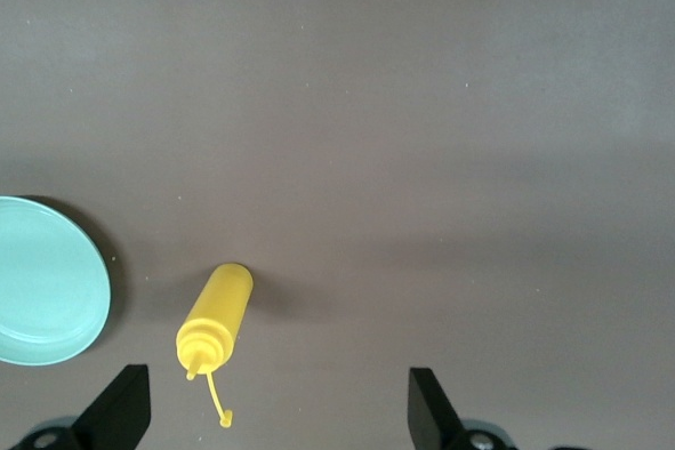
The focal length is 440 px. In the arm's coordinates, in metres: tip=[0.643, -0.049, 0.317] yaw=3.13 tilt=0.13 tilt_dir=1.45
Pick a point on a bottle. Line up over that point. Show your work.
Bottle: at (209, 331)
Where the gripper would land: (303, 201)
Error right in the image ≈ -0.076 m
Error up in the image ≈ -0.082 m
Image right, in the arm's axes = (cos(yaw), sin(yaw)) = (cos(3.13), sin(3.13)) = (-1.000, 0.012)
Image up, in the arm's axes = (-sin(yaw), cos(yaw)) = (-0.012, -1.000)
Move = error right * image right + error up * image up = -0.076 * (-1.000, 0.012) + (-0.082) * (-0.012, -1.000) = (0.077, 0.081) m
Target = tip + move = (0.643, -0.049) + (0.077, 0.081) = (0.720, 0.032) m
Length of the move = sqrt(0.077^2 + 0.081^2) = 0.112 m
Lined up before the move (within 0.02 m)? 0.112 >= 0.02, so no
